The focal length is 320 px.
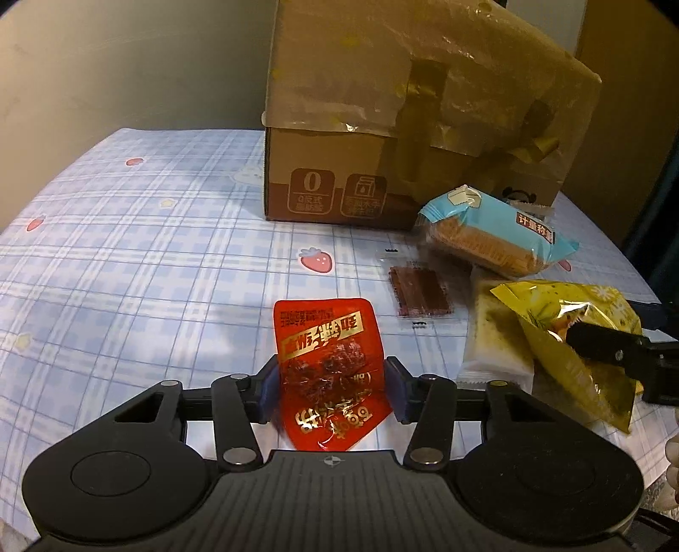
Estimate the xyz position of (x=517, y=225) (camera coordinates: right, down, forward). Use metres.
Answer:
(0.111, -0.036, 0.173)

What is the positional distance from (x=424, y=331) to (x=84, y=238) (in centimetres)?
29.6

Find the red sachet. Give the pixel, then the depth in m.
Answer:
(329, 373), 0.132 m

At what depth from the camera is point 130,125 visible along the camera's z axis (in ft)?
2.544

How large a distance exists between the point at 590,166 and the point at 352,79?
2.093 ft

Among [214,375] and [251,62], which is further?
[251,62]

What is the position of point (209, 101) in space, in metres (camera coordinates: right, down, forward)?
(-0.495, -0.695, 0.991)

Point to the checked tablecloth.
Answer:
(127, 263)

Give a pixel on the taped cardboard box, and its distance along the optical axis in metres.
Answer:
(425, 119), 0.200 metres

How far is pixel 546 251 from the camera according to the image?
17.2 cm

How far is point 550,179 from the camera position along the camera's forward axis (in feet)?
0.791

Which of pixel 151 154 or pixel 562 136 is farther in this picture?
pixel 151 154

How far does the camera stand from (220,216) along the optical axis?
260mm

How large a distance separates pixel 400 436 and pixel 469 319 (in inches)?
4.19

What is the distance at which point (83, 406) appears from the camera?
12.1cm

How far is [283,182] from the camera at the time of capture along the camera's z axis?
23.7cm

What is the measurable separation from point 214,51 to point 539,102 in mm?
1163

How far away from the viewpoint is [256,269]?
21.9 centimetres

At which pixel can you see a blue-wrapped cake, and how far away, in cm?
(497,231), 17.1 cm

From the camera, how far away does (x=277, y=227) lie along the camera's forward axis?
25.9 cm

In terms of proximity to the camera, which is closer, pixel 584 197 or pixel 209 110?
pixel 584 197
